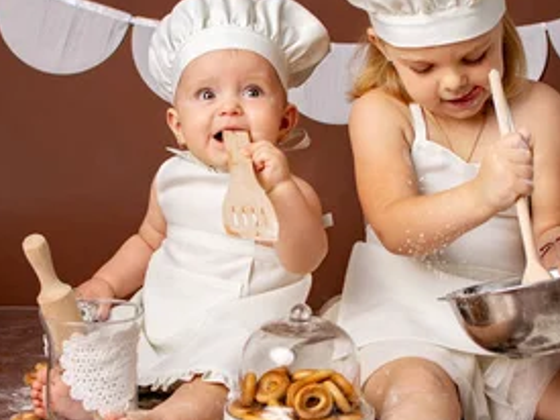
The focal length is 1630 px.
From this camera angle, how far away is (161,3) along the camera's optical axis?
278cm

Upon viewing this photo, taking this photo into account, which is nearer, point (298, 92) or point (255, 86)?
point (255, 86)

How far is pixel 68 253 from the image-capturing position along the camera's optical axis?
2873mm

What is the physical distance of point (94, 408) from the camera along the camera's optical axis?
1.90m

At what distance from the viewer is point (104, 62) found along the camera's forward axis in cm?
281

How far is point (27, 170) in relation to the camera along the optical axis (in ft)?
9.39

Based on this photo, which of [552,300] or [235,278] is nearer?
[552,300]

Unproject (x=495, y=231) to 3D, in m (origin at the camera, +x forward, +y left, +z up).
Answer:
(2.06, -0.27, -0.03)

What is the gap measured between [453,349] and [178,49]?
1.68ft

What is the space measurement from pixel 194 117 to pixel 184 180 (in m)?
0.13

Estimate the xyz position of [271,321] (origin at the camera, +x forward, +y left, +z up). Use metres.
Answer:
(1.95, 0.01, -0.13)

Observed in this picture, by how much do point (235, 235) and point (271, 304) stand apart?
0.14 meters

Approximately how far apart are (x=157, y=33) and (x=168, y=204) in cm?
23

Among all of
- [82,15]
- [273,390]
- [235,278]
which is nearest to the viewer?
[273,390]

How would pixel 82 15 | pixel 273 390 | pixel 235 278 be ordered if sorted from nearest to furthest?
pixel 273 390 < pixel 235 278 < pixel 82 15

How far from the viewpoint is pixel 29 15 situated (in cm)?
273

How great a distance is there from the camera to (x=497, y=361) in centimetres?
202

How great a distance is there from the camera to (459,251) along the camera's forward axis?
2067mm

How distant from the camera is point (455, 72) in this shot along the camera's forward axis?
1967 mm

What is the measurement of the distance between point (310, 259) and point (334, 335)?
0.18 metres

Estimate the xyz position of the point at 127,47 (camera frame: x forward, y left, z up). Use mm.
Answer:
(2771, 259, 274)

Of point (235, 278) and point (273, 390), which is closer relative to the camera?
point (273, 390)

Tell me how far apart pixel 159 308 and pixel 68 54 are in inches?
29.6
